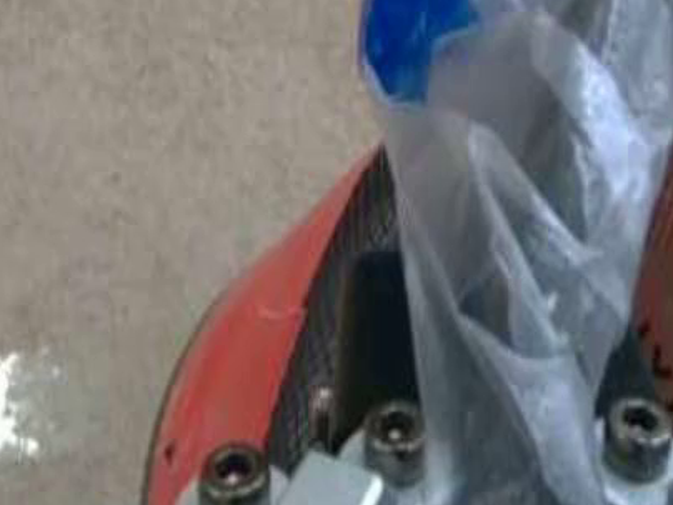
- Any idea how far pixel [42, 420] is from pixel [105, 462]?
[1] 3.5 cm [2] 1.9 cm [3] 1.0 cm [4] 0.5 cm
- 1
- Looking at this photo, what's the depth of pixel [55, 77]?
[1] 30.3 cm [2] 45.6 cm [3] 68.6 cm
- 2
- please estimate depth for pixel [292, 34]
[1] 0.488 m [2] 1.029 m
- 1
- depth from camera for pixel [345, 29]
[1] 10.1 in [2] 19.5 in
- 2
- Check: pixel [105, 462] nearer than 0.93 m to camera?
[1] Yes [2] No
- 1
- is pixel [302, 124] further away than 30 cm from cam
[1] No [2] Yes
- 2
